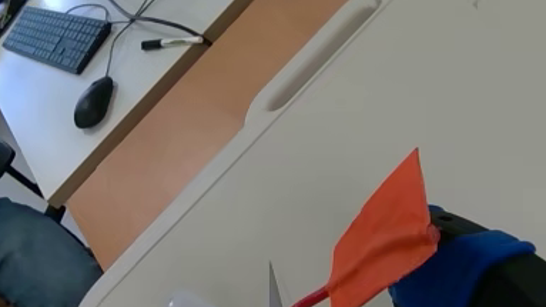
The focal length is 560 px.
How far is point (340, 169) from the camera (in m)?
0.317
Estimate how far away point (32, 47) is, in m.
1.168
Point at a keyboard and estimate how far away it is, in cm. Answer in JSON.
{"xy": [63, 40], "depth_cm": 109.7}
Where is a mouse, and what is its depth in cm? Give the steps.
Location: (91, 104)
Edges: (81, 128), (107, 76)
Size in pixels = √((107 - 81)² + (128 - 76)²) = 58 px
True size ≈ 9.9 cm
Distance from the camera = focal length × true size / size in pixels = 560 × 9.9 / 58 = 95.6 cm
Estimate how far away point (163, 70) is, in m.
0.865
